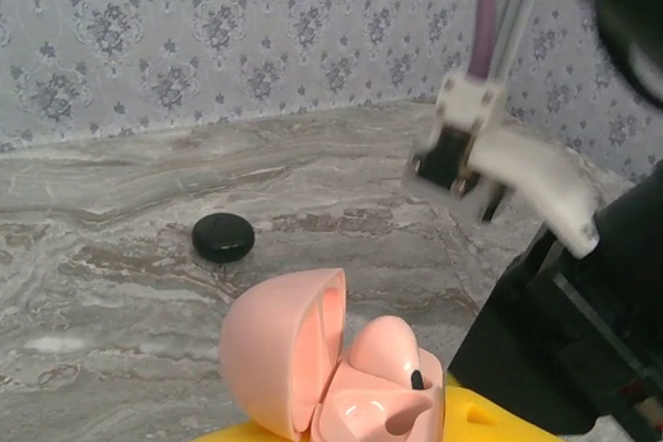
**What's the actual width across the black puck at pixel (222, 235)?**
47mm.

**i need the depth for the black puck at pixel (222, 235)**
397mm.

**Length of the straight line joining the lid at pixel (281, 330) and the black puck at pixel (222, 235)?**
341mm.

**Now find how far the salmon-pink charging case at pixel (372, 418) is from the earbud at pixel (383, 352).**
13mm.

